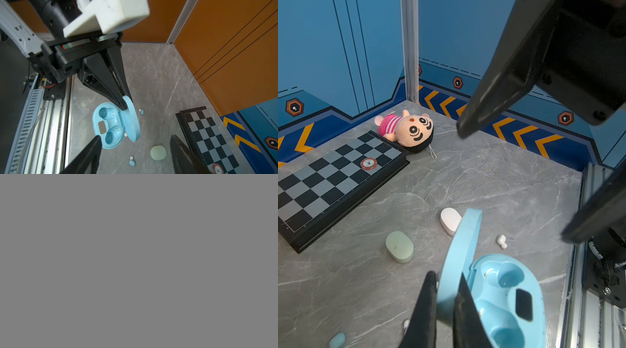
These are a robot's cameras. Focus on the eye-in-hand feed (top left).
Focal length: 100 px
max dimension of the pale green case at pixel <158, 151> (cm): 6.3
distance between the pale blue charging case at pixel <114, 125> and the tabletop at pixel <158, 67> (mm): 529
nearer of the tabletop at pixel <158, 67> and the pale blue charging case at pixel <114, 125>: pale blue charging case
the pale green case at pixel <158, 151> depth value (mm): 350
